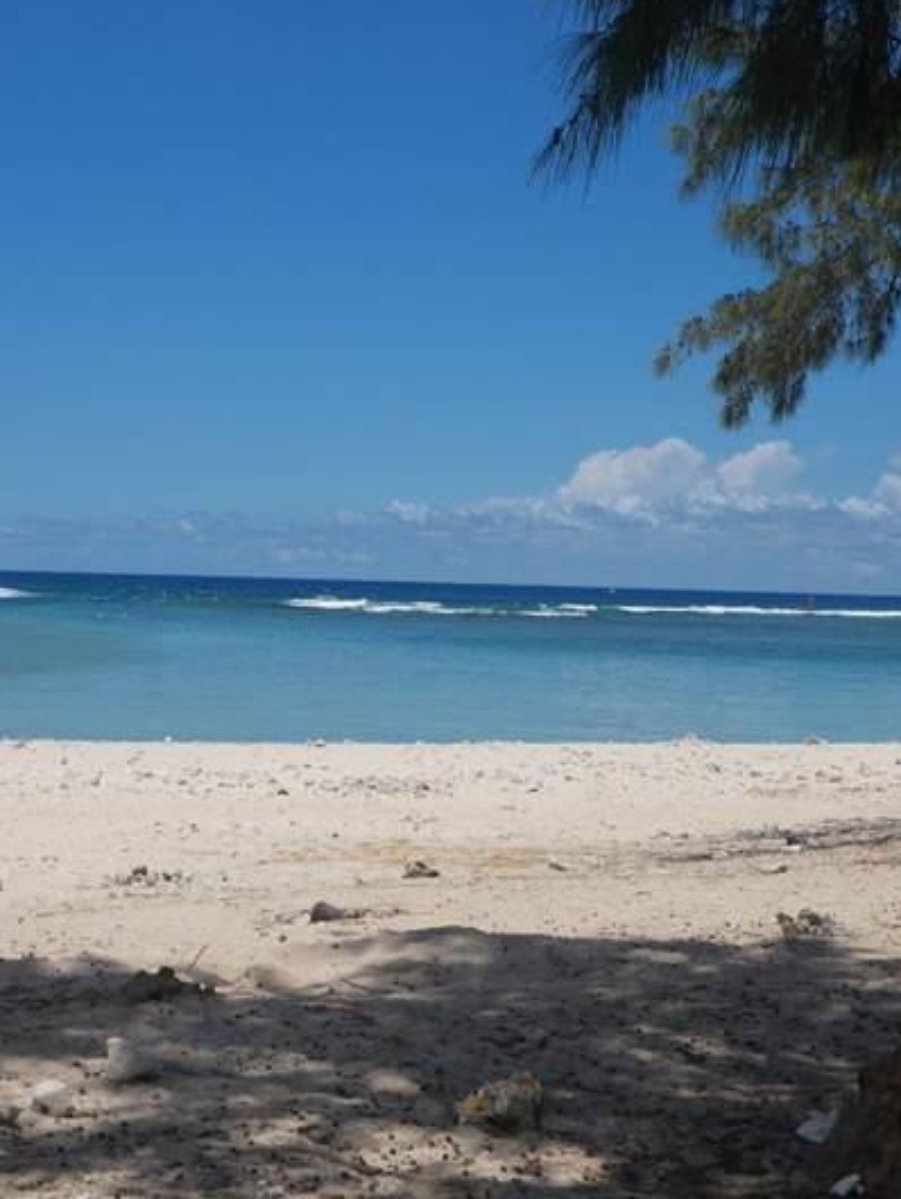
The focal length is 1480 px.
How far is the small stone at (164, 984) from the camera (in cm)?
547.9
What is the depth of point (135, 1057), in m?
4.531
